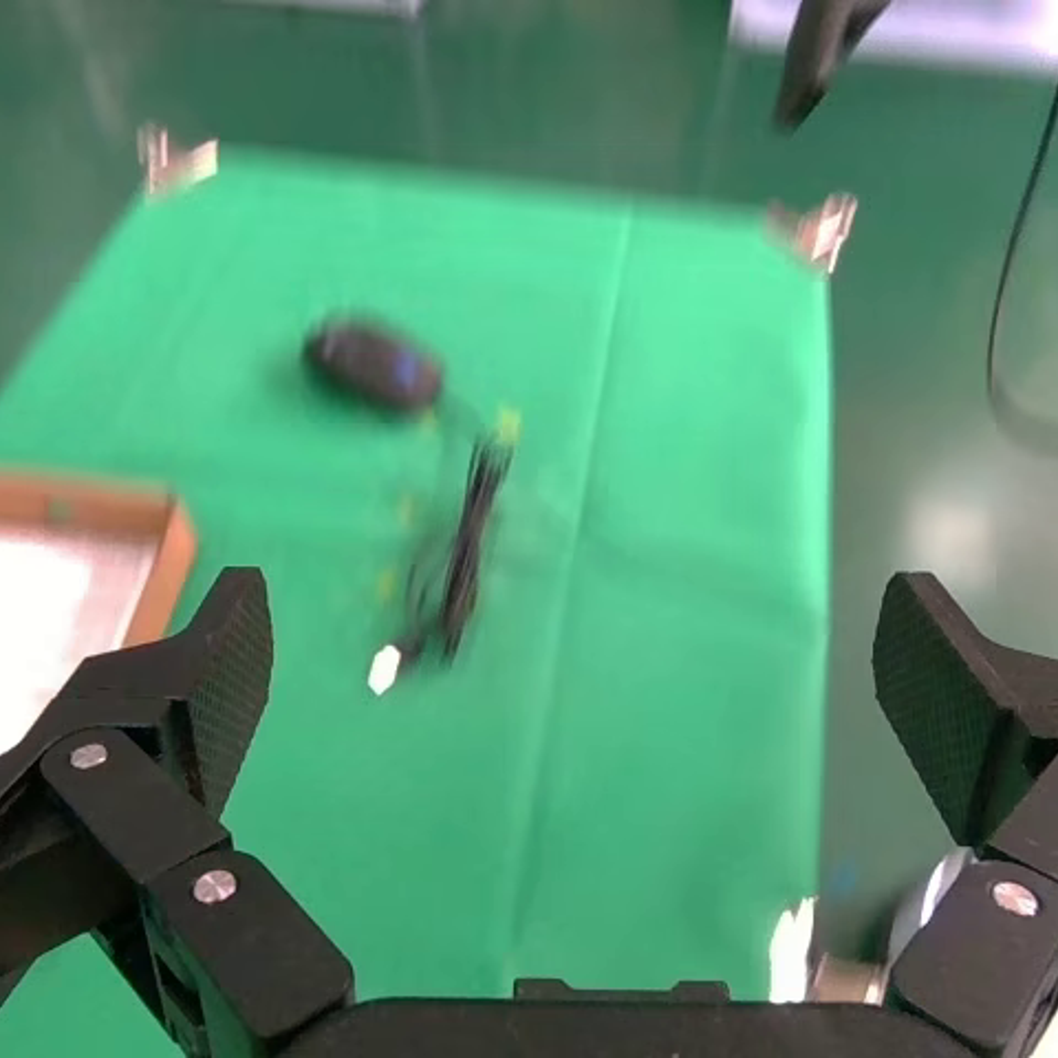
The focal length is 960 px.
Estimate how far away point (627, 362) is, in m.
0.705
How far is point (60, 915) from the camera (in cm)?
10.3
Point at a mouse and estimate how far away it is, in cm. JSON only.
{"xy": [373, 364], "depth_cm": 66.3}
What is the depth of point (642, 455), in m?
0.654
